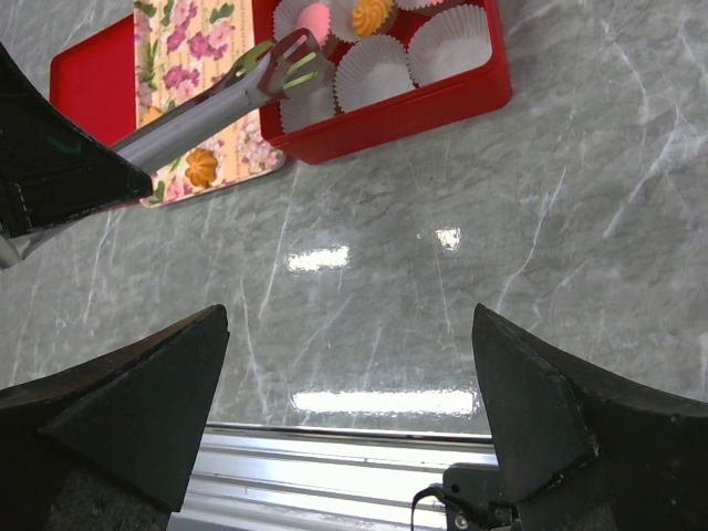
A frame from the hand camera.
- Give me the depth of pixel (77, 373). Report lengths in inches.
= 3.4
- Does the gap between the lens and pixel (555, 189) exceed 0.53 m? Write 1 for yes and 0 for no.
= 0
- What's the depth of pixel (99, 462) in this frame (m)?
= 0.079
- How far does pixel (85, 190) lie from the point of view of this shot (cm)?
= 23.3
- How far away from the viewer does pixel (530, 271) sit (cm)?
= 32.3
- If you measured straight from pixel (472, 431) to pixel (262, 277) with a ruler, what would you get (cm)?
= 24.2
